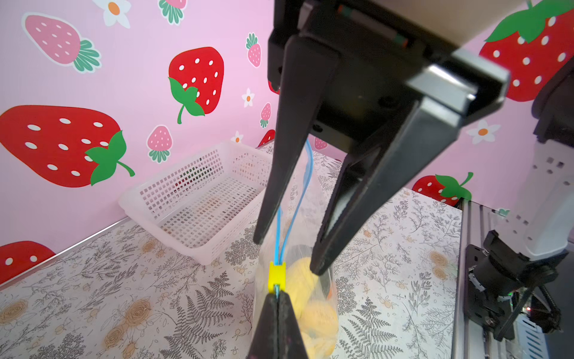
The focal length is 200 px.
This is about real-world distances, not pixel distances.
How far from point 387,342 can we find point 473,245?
356 millimetres

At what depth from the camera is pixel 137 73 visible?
468 millimetres

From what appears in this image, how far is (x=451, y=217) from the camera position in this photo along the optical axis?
591 mm

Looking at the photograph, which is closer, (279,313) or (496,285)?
(279,313)

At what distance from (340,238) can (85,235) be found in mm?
665

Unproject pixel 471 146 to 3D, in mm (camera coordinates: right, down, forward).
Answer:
(562, -115, 586)

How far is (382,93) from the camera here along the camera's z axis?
0.083 m

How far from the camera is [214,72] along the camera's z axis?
2.016 ft

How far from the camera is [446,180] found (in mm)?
663

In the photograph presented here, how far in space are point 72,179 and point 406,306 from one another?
0.756m

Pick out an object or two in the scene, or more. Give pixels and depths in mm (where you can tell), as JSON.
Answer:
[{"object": "zipper", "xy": [277, 276]}, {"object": "white basket", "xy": [186, 177], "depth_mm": 584}]

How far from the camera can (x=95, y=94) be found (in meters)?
0.427

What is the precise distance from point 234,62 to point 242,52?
0.042 meters

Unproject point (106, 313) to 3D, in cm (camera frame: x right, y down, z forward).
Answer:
(-31.7, 21.4, 36.9)

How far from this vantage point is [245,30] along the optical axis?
645mm

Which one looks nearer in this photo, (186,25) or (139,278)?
(139,278)

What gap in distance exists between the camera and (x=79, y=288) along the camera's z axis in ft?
1.315

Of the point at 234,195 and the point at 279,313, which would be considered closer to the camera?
the point at 279,313
